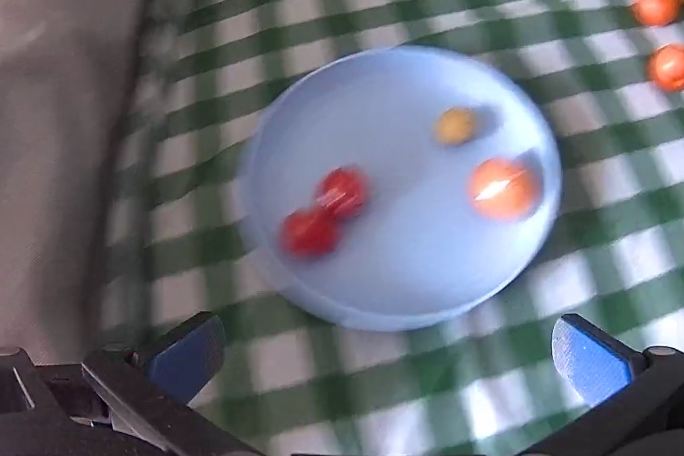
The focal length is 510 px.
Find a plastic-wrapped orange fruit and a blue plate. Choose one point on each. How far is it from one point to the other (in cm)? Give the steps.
Plastic-wrapped orange fruit: at (502, 188), depth ≈ 29.3 cm
Blue plate: at (419, 258), depth ≈ 30.0 cm
Offset in the image plane ≈ 6.4 cm
Depth offset = 30.0 - 29.3 = 0.7 cm
Straight-line distance = sqrt(offset in the image plane^2 + depth offset^2) = sqrt(6.4^2 + 0.7^2) = 6.4 cm
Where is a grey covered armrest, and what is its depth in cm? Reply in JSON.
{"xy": [12, 74], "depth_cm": 23.7}
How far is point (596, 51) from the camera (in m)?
0.37
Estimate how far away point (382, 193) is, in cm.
32.2
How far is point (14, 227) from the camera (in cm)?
20.7
